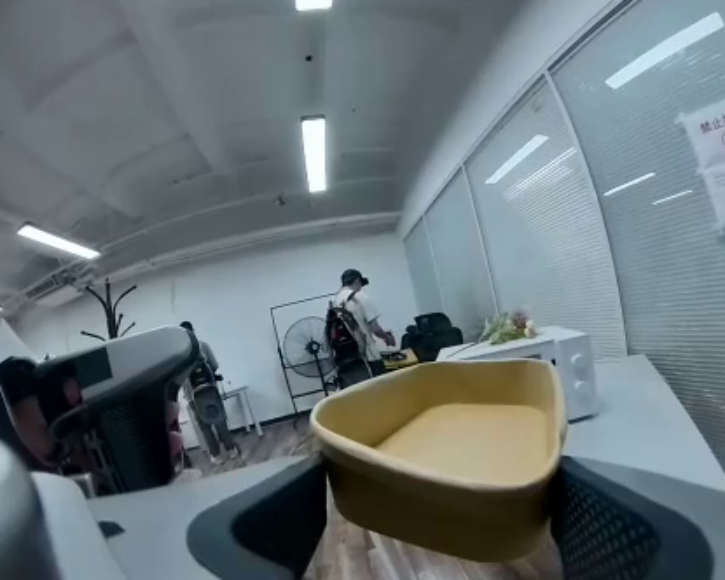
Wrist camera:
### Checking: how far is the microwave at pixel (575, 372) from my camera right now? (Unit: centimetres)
Looks like 58.9 centimetres.

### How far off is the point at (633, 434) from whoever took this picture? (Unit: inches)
I'd estimate 15.3 inches.

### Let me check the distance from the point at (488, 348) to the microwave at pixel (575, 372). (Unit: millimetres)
~298 millimetres

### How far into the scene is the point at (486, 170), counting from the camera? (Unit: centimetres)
Maybe 211.7 centimetres.

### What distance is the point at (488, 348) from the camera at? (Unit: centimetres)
The depth is 80.0 centimetres.

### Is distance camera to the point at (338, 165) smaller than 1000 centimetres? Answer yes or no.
yes

